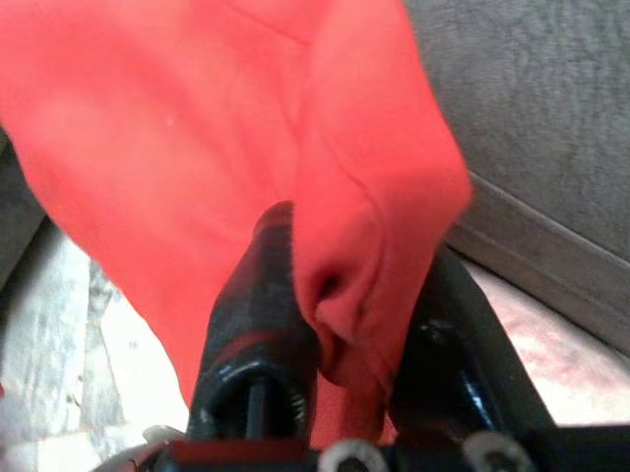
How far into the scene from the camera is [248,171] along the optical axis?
0.324ft

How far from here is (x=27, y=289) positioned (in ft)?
2.746

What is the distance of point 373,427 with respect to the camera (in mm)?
64

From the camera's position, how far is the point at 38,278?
0.819 metres

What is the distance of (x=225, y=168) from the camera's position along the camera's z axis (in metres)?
0.102

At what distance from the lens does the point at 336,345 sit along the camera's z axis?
59mm

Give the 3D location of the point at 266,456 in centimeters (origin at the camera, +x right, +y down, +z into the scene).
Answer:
(-0.6, 3.1, 5.4)

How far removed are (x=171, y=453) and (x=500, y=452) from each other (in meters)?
0.045

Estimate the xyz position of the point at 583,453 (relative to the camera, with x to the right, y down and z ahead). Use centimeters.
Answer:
(3.7, 3.1, 5.4)

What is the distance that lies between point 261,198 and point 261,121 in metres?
0.019

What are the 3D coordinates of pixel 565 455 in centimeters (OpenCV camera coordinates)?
(3.4, 3.1, 5.4)

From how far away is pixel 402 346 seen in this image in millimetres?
61

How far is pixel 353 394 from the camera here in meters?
0.064

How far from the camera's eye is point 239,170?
0.100 m
